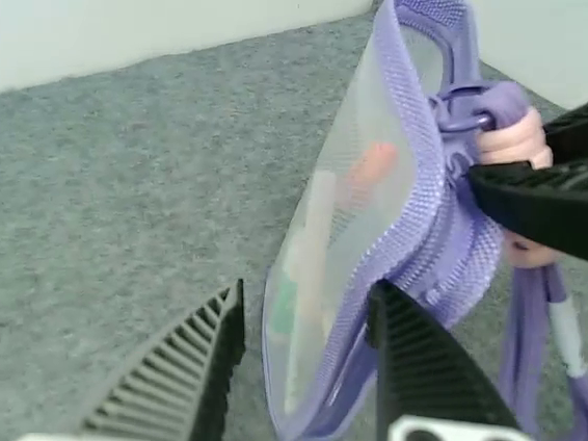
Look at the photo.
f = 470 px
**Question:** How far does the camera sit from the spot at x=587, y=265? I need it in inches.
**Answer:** 16.2 in

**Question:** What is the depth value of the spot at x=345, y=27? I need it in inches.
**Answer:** 25.7 in

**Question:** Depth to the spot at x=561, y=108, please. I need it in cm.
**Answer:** 60.1 cm

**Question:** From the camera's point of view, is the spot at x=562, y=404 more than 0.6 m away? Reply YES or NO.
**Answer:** NO

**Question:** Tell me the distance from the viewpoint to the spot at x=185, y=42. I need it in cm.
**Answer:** 52.6 cm

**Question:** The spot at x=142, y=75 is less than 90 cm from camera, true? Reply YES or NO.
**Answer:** YES

